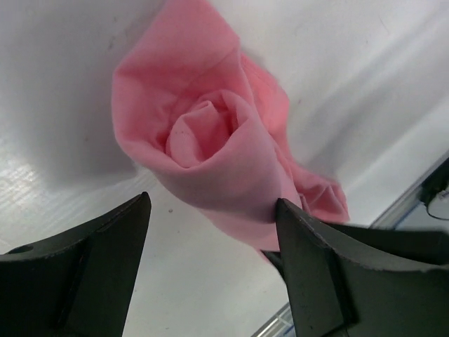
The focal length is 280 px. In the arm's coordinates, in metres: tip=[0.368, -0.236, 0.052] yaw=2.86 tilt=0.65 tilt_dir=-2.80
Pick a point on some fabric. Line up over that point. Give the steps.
Fabric: at (200, 115)
Where the gripper would land: (212, 202)
Gap right in the image ≈ 0.003 m
Gap up in the image ≈ 0.043 m
Image right, in the arm's axes = (cos(yaw), sin(yaw)) = (cos(2.86), sin(2.86)) = (-0.961, 0.278)
Image up, in the arm's axes = (-sin(yaw), cos(yaw)) = (-0.278, -0.961)
Move = gap right × image right + gap up × image up = 0.003 × (-0.961, 0.278) + 0.043 × (-0.278, -0.961) = (-0.015, -0.040) m
Target = tip + move = (0.368, -0.236) + (-0.015, -0.040) = (0.353, -0.276) m
Distance to move = √((-0.015)² + (-0.040)²) = 0.043 m
Lined up before moving (within 0.02 m)? 0.043 ≥ 0.02, so no
